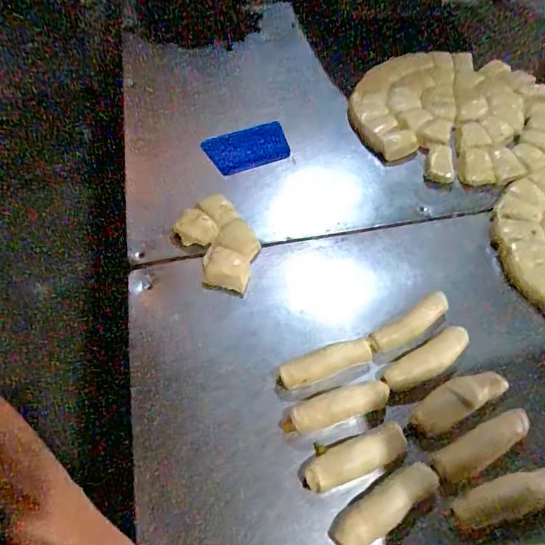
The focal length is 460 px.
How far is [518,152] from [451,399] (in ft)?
1.387

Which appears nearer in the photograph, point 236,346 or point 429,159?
point 236,346

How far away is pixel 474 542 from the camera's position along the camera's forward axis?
16.75 inches

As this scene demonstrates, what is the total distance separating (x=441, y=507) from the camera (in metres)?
0.436

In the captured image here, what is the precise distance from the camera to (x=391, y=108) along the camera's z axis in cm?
79.1

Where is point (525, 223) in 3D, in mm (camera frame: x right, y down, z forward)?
(334, -65, 610)

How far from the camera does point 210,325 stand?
1.800 feet

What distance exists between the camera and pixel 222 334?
0.542 m

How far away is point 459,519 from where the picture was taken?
1.411 ft

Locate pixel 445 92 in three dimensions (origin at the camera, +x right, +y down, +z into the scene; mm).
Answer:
(306, -319, 820)

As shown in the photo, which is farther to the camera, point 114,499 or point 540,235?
point 540,235

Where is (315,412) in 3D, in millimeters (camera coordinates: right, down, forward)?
(43, 142, 467)

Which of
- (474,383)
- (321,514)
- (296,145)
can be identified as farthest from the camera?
(296,145)

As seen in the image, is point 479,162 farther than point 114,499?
Yes

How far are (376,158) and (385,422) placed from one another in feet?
1.353

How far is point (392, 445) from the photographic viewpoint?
449 millimetres

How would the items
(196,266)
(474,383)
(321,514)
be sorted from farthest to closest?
(196,266) → (474,383) → (321,514)

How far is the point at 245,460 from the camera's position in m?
0.467

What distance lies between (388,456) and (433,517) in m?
0.066

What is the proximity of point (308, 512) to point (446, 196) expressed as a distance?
46.2 centimetres

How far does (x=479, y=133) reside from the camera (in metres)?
0.709

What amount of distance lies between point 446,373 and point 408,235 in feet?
0.649

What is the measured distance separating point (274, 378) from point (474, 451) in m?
0.213
